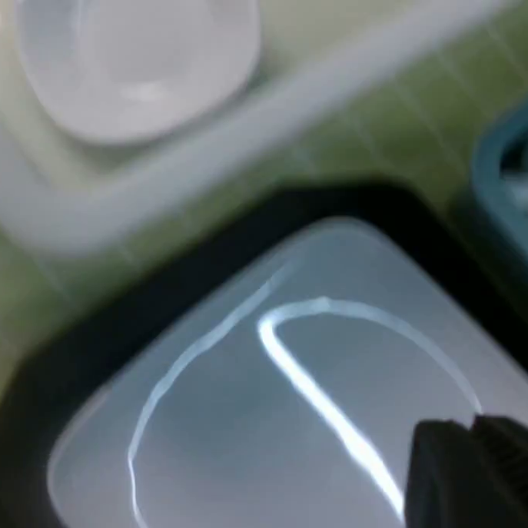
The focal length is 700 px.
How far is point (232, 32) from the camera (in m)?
0.400
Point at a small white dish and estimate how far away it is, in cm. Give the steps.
Pixel: (134, 62)
Edge pixels: (26, 72), (253, 72)
Span in the image = 253 - 26 = 227 px
Real span ≈ 12.5 cm
Depth = focal length × real span / span in the image = 700 × 12.5 / 227 = 38.5 cm
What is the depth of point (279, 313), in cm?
39.1
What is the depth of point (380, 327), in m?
0.402
